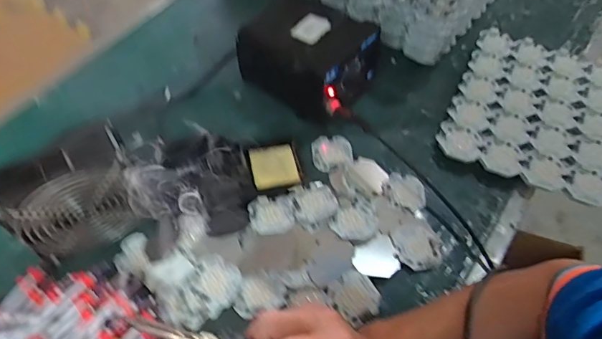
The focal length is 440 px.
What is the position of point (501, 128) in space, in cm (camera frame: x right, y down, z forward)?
(24.1, -4.9, 53.4)

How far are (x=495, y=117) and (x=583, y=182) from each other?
122mm

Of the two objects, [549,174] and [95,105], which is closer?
[549,174]

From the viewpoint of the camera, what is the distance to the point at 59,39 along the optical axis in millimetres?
1732

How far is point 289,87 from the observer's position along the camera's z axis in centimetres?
54.2

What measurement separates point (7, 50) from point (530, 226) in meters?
1.955

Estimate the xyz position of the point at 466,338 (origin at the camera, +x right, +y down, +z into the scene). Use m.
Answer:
(0.139, 0.142, 0.365)

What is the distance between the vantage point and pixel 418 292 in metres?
0.441

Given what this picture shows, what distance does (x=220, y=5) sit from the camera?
2.207 ft

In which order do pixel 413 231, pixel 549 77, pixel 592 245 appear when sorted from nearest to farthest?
pixel 413 231
pixel 549 77
pixel 592 245

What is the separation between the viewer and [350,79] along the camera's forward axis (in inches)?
21.00

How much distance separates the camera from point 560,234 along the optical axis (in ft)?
4.475

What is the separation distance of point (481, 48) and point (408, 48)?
100 millimetres

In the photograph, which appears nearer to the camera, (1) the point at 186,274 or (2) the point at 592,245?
(1) the point at 186,274

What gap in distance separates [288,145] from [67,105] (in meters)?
0.294

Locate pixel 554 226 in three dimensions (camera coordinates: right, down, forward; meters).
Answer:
(0.770, 0.173, 1.338)

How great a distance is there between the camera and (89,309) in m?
0.355

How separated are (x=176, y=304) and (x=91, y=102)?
30.4cm

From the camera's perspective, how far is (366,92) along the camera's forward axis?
58.2cm

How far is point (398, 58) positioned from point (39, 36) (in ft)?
5.303

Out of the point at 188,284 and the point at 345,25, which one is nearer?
the point at 188,284

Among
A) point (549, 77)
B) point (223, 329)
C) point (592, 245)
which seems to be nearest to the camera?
point (223, 329)

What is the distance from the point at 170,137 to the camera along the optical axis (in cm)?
56.8
